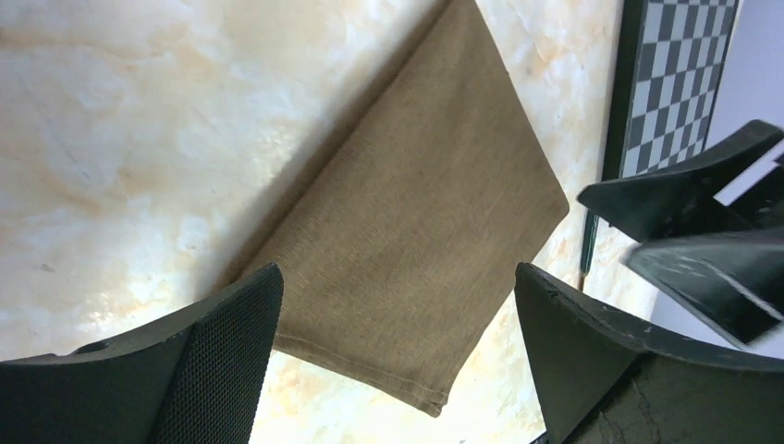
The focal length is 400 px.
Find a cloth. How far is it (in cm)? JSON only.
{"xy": [431, 205], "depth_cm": 28.5}
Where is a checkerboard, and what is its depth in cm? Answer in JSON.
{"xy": [687, 25], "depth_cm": 45.3}
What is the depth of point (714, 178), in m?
0.247
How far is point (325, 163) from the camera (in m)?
0.222
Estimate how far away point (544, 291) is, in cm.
11.9
